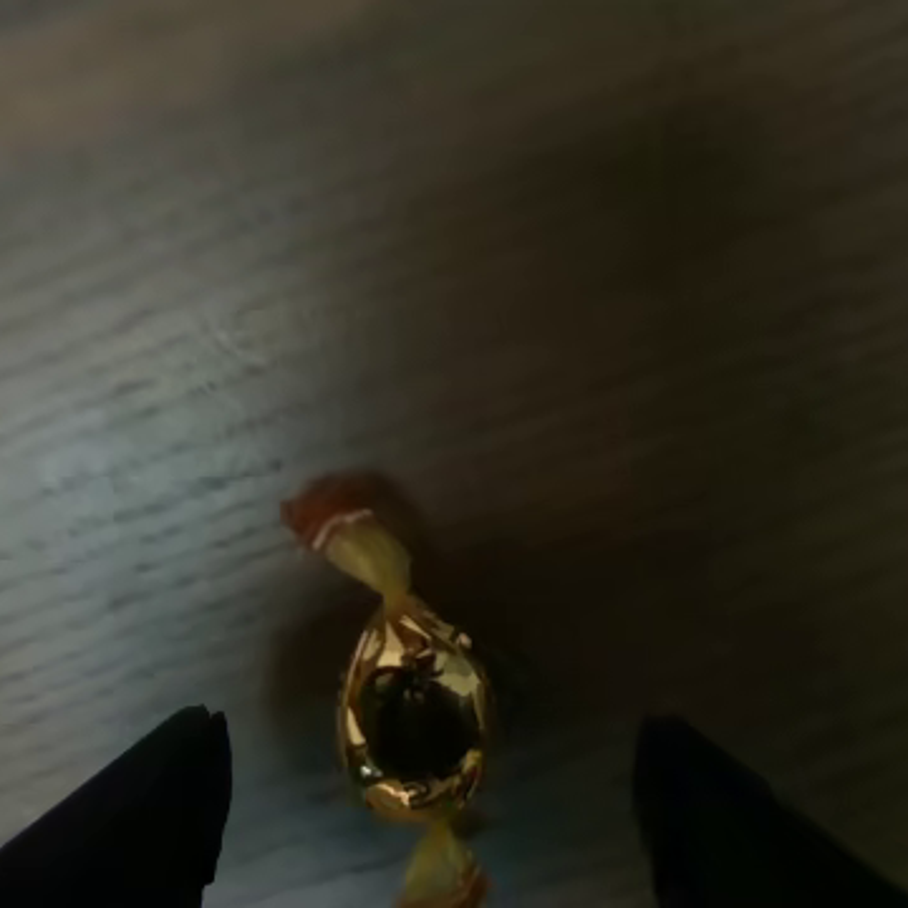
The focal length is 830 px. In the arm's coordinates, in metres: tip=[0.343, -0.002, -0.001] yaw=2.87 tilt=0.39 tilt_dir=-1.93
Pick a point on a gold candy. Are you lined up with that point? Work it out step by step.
Gold candy: pixel (414, 712)
Going straight down, the gripper lands at: (444, 707)
Gap right in the image ~ -0.003 m
Gap up in the image ~ 0.000 m
Image right, in the arm's axes = (cos(yaw), sin(yaw)) = (cos(2.87), sin(2.87)) = (-0.963, 0.268)
Image up, in the arm's axes = (-sin(yaw), cos(yaw)) = (-0.268, -0.963)
Move = gap right * image right + gap up * image up = -0.003 * (-0.963, 0.268) + 0.000 * (-0.268, -0.963) = (0.003, -0.001) m
Target = tip + move = (0.343, -0.002) + (0.003, -0.001) = (0.346, -0.003) m
Length of the move = sqrt(0.003**2 + (-0.001)**2) = 0.003 m
Lined up (within 0.02 m)? 0.003 < 0.02, so yes
